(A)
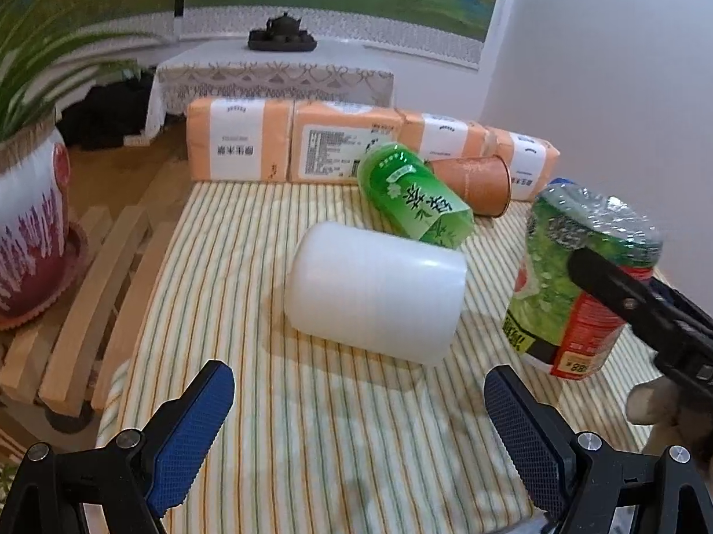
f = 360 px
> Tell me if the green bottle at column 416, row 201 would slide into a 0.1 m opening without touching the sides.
yep
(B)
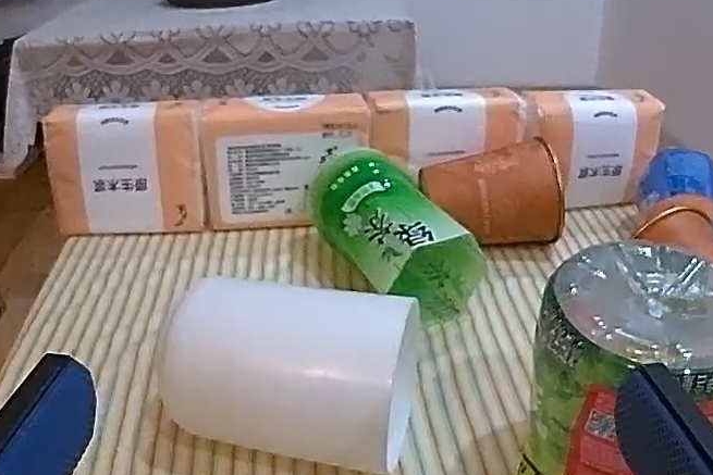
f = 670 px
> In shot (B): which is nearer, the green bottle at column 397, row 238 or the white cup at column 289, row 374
the white cup
